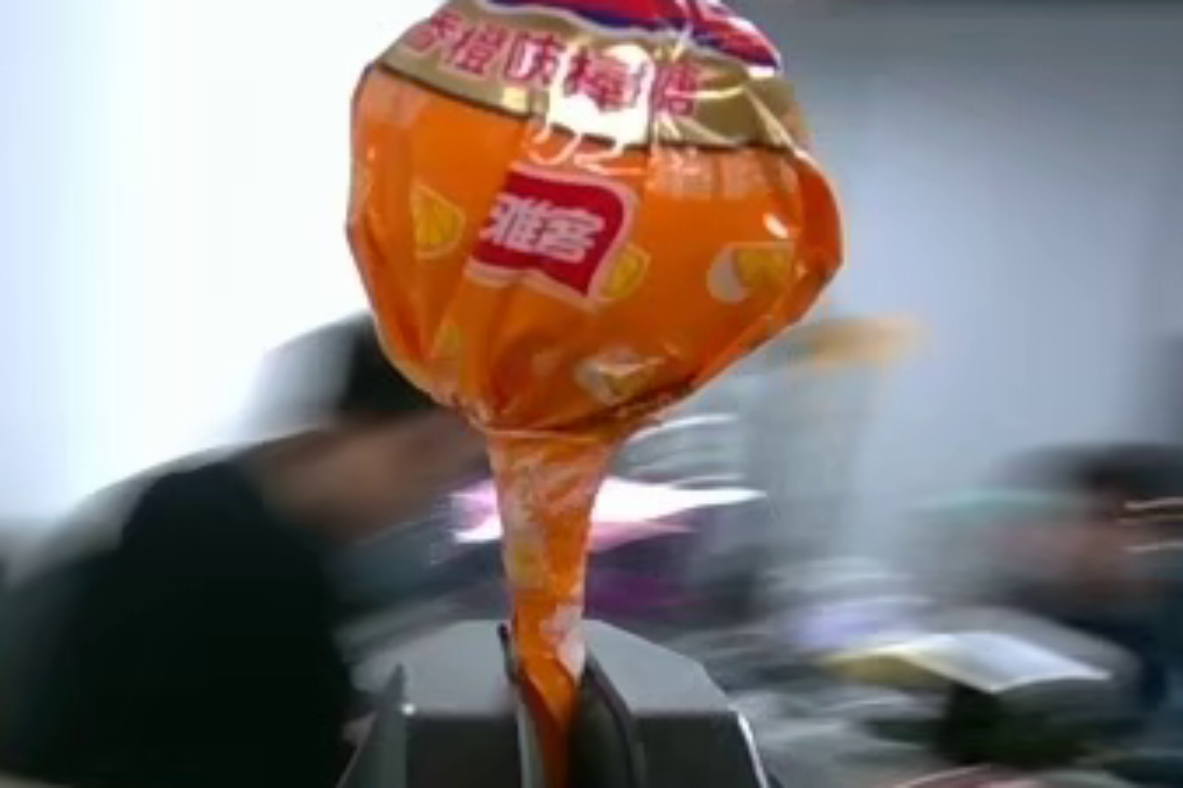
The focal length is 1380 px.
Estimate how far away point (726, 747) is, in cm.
7.7
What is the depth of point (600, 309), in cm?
8.8
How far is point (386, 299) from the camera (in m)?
0.097
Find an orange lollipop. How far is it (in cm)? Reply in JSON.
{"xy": [589, 218], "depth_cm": 8.7}
